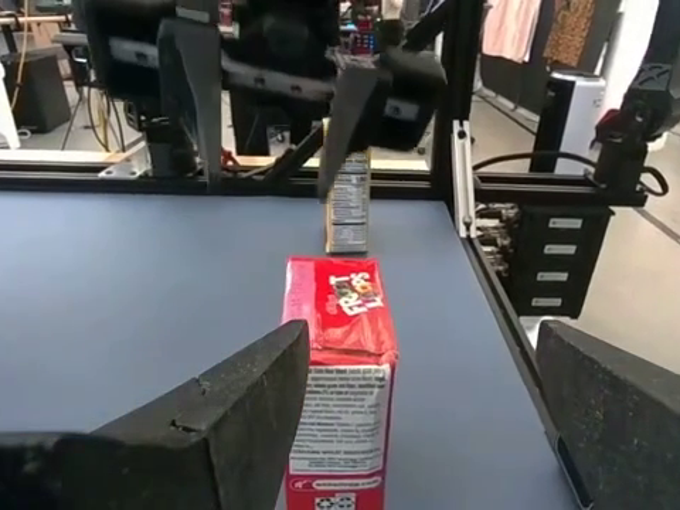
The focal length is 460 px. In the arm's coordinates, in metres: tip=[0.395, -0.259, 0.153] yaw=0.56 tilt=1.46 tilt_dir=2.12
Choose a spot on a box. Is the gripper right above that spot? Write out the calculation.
Box: pixel (337, 370)
Spot straight below the gripper: below the image
Error right in the image ≈ -0.022 m
Error up in the image ≈ 0.033 m
Image right, in the arm's axes = (cos(yaw), sin(yaw)) = (cos(0.56), sin(0.56)) = (0.847, 0.531)
Image up, in the arm's axes = (-sin(yaw), cos(yaw)) = (-0.531, 0.847)
Move = error right × image right + error up × image up = -0.022 × (0.847, 0.531) + 0.033 × (-0.531, 0.847) = (-0.036, 0.016) m
New position = tip + move = (0.395, -0.259) + (-0.036, 0.016) = (0.359, -0.243) m
Length of the move = √((-0.036)² + 0.016²) = 0.039 m
Lined up (within 0.02 m)? 0.039 ≥ 0.02, so no
